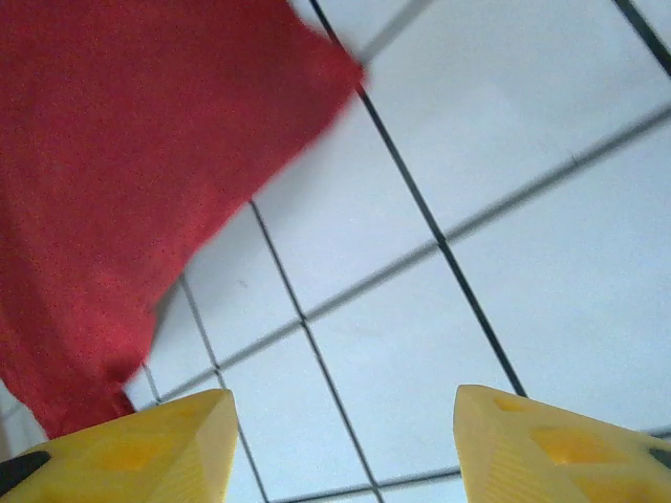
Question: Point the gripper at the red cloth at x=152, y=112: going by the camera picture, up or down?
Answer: Up.

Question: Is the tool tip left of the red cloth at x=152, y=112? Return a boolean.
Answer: False

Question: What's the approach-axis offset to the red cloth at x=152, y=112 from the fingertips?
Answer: 216 millimeters.

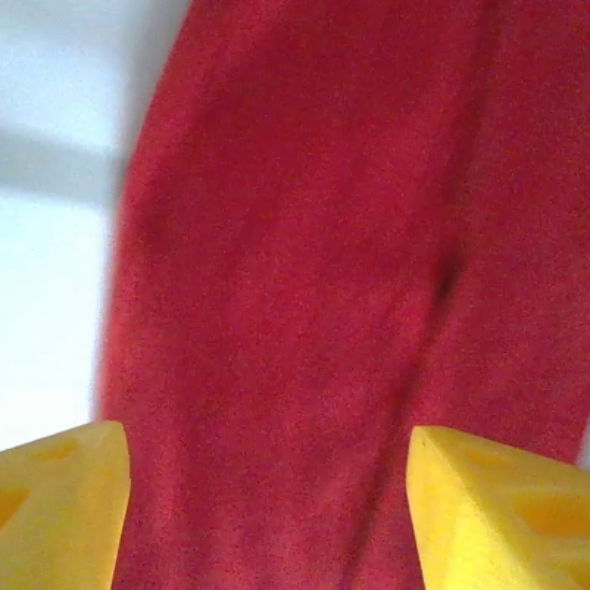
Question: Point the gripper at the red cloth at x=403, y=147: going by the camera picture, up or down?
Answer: Up.

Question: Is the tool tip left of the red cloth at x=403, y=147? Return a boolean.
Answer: True

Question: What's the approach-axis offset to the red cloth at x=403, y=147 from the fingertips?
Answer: 113 millimeters.

